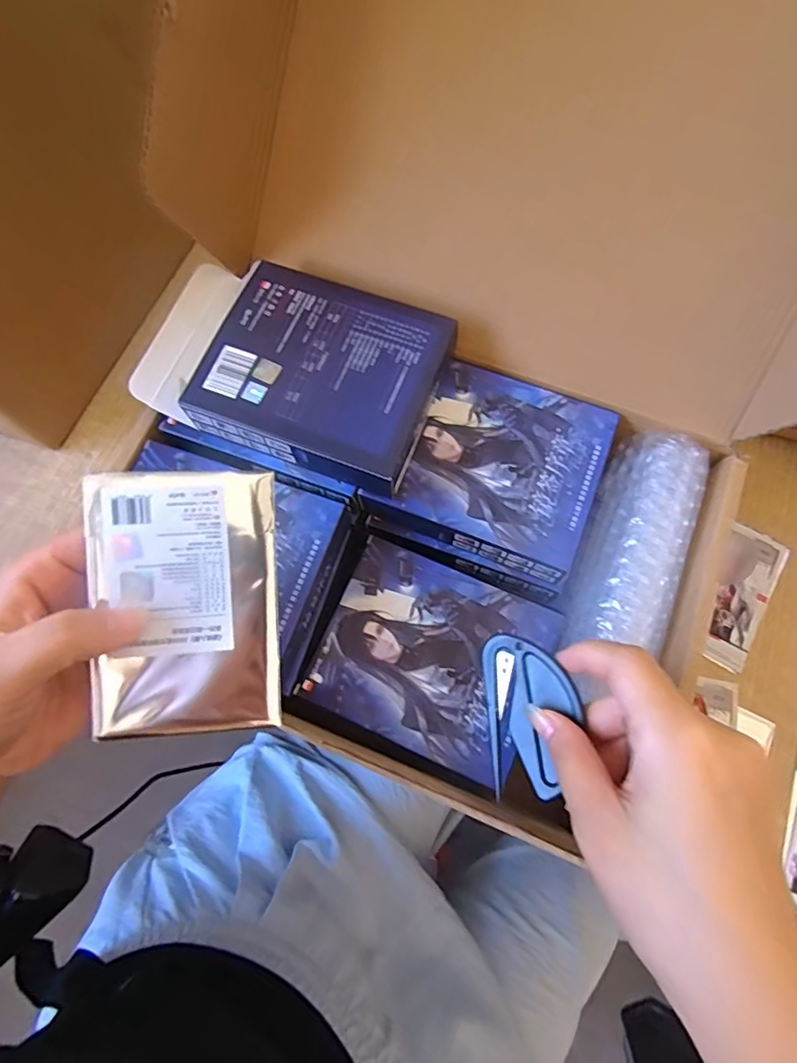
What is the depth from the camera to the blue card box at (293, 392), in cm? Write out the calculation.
Opposite edges: (162, 324), (428, 409)
True size across the view: about 15.7 cm
Apparent size = sqrt((428 - 162)^2 + (409 - 324)^2) = 279 px
Focal length: about 550 px
Depth = focal length * true size / apparent size = 550 * 15.7 / 279 = 30.9 cm
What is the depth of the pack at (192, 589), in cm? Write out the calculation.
Opposite edges: (177, 473), (177, 735)
True size across the view: about 10.3 cm
Apparent size = 735 - 473 = 262 px
Depth = focal length * true size / apparent size = 550 * 10.3 / 262 = 21.6 cm
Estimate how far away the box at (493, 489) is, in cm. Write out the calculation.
Opposite edges: (366, 497), (569, 571)
True size across the view: about 12.7 cm
Apparent size = sqrt((569 - 366)^2 + (571 - 497)^2) = 216 px
Depth = focal length * true size / apparent size = 550 * 12.7 / 216 = 32.3 cm
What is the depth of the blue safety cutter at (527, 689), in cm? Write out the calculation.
Opposite edges: (526, 641), (543, 802)
True size across the view: about 7.4 cm
Apparent size = sqrt((543 - 526)^2 + (802 - 641)^2) = 162 px
Depth = focal length * true size / apparent size = 550 * 7.4 / 162 = 25.1 cm
